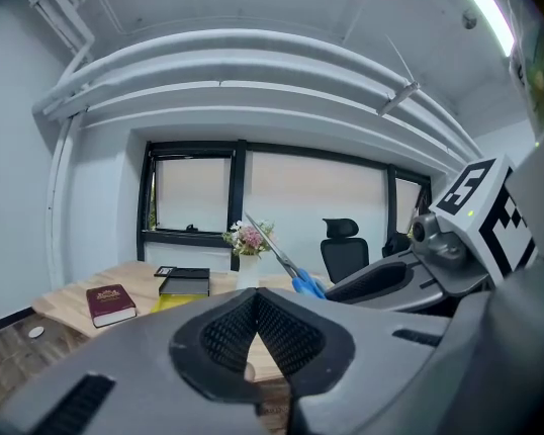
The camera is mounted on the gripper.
- The spot at pixel (325, 204) or the spot at pixel (278, 280): which one is nearer the camera?
- The spot at pixel (278, 280)
- The spot at pixel (124, 218) or the spot at pixel (167, 193): which one is nearer the camera?
- The spot at pixel (124, 218)
- The spot at pixel (132, 210) or the spot at pixel (367, 300): which one is nearer the camera?
- The spot at pixel (367, 300)
- From the camera, how far is the spot at pixel (238, 270) in inches?
- About 48.1 inches
- How far apart, point to point, are the spot at pixel (278, 280) and the spot at pixel (167, 193) in inches?
- About 51.3 inches
